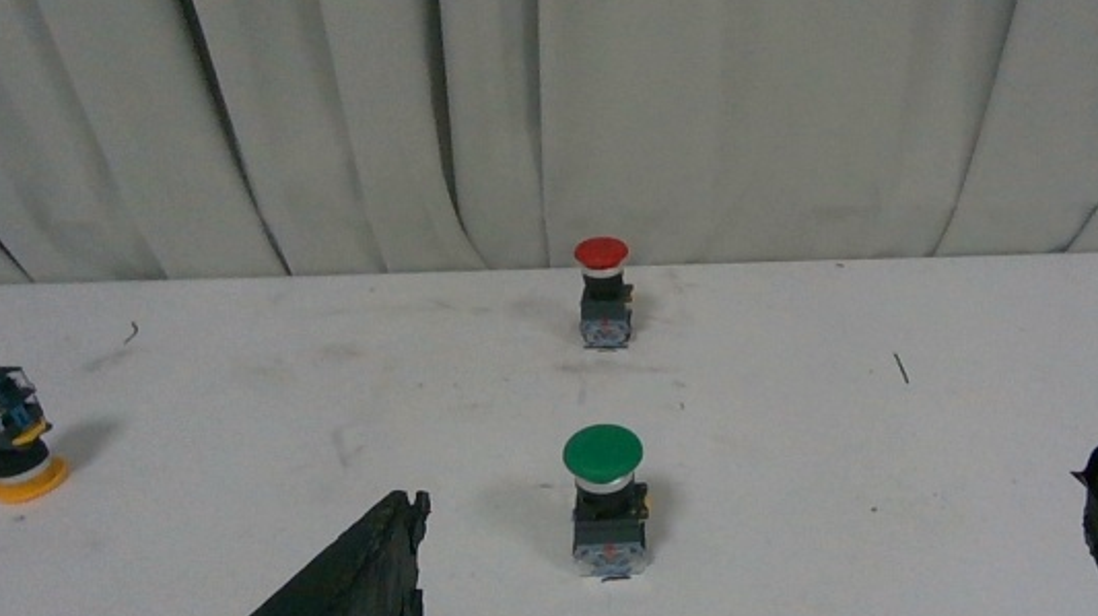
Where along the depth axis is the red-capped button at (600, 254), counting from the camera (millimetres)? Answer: Around 570 mm.
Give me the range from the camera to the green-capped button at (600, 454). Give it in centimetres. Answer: 38.9 cm from the camera.
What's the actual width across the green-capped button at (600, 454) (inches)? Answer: Best guess: 1.5 in.
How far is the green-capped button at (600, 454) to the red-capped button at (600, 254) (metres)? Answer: Best guess: 0.210 m.
